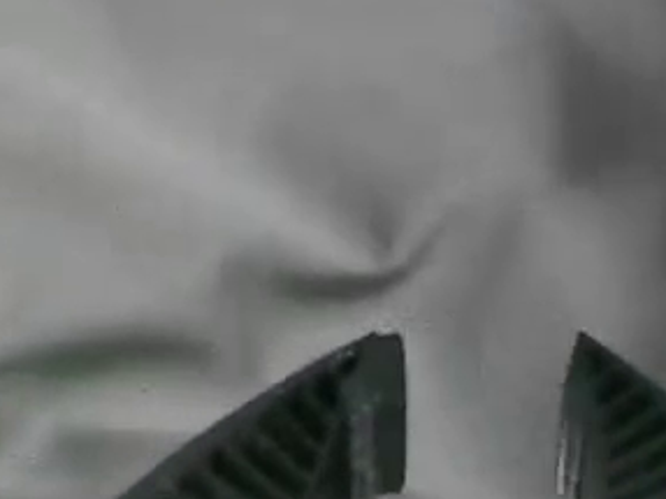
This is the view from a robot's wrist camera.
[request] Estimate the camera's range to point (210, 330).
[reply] 16.7 centimetres
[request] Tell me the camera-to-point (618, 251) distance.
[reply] 14.9 centimetres
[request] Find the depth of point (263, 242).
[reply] 15.8 centimetres
